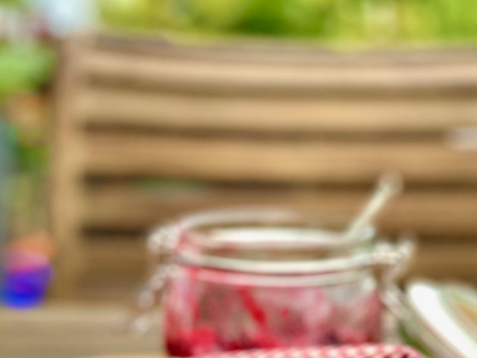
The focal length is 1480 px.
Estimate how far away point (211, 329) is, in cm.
78.0
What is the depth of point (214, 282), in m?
0.773
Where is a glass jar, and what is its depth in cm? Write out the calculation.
Pixel: (270, 281)
Edges: (156, 281), (391, 284)
Apparent size = sqrt((391 - 156)**2 + (284 - 281)**2) = 235 px
Physical size ~ 12.5 cm
Depth = focal length * physical size / apparent size = 1480 * 12.5 / 235 = 78.7 cm
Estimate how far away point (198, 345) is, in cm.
78.2
